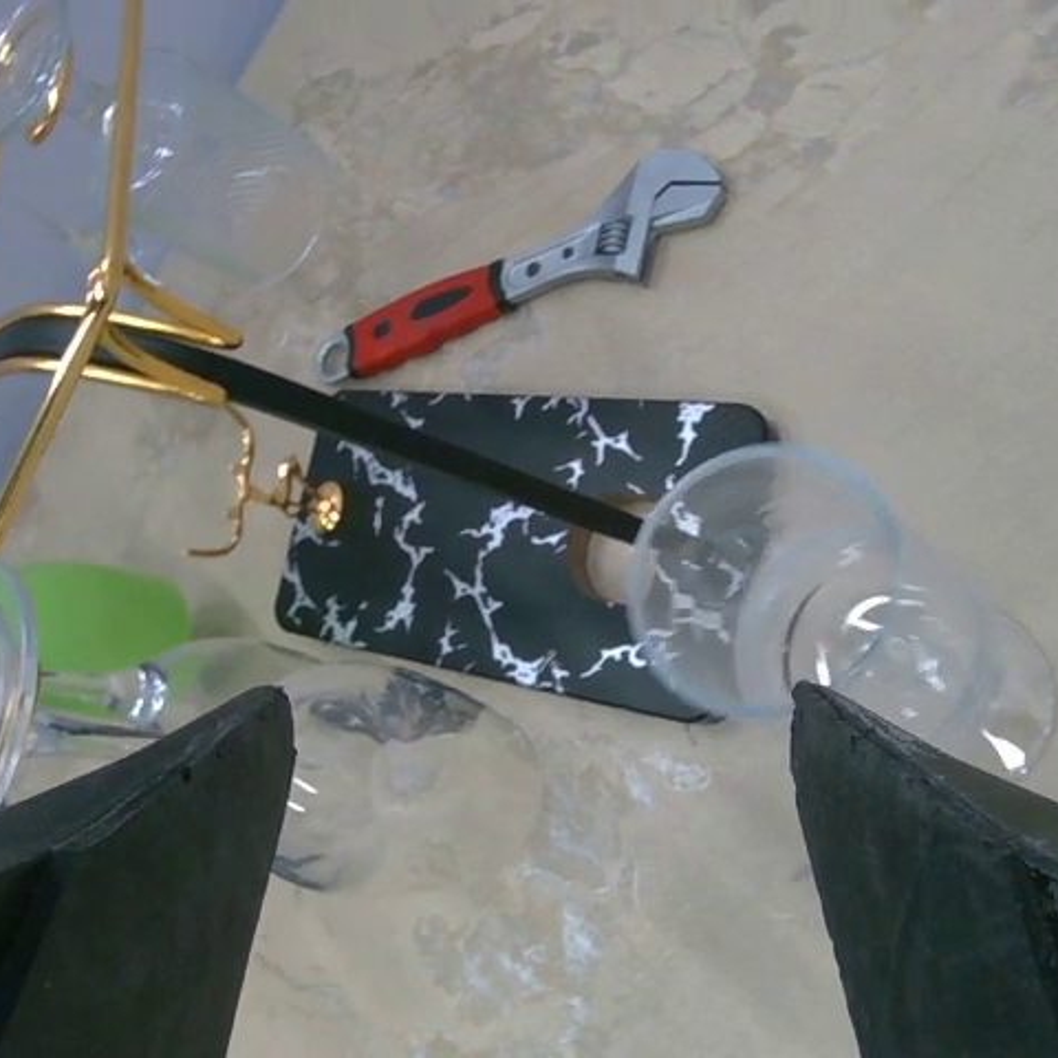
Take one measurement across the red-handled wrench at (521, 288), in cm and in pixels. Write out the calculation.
Physical size ≈ 22.1 cm
Opposite edges: (368, 376), (718, 177)
Size in pixels = √((718 − 368)² + (376 − 177)²) = 403 px
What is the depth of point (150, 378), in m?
0.23
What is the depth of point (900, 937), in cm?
10.0
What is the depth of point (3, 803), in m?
0.18
